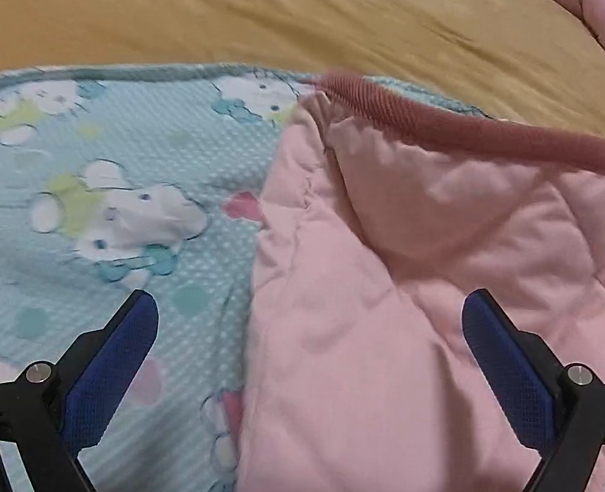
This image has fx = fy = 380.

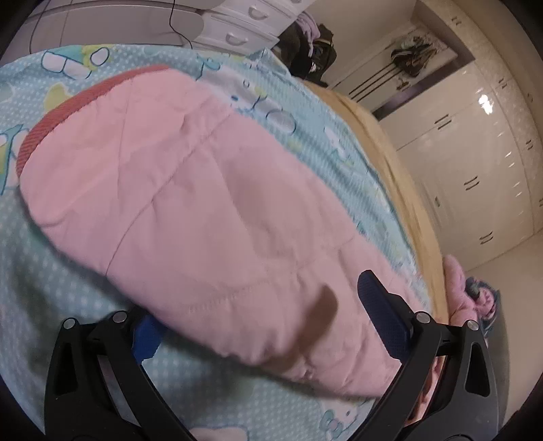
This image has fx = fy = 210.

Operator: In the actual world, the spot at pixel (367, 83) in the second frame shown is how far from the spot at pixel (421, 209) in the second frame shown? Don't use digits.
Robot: Two hundred fifteen centimetres.
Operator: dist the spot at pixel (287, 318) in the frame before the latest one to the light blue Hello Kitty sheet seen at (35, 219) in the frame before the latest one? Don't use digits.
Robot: Eighteen centimetres.
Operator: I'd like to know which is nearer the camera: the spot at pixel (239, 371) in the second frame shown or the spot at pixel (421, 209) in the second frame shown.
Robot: The spot at pixel (239, 371) in the second frame shown.
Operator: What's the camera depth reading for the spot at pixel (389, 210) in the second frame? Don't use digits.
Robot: Thirty-nine centimetres.
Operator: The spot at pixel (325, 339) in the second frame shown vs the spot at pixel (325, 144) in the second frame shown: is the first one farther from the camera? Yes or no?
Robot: No.
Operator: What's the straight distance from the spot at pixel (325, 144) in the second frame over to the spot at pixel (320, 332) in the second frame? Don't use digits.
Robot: Twenty-three centimetres.
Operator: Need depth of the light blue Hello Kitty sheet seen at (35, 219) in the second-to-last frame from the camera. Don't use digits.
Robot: Twenty-one centimetres.
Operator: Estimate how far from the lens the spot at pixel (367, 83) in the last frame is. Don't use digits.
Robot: Two hundred twenty-two centimetres.
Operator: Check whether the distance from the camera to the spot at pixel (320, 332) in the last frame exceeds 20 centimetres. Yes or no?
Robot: No.
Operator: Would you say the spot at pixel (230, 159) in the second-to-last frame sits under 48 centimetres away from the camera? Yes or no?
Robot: Yes.
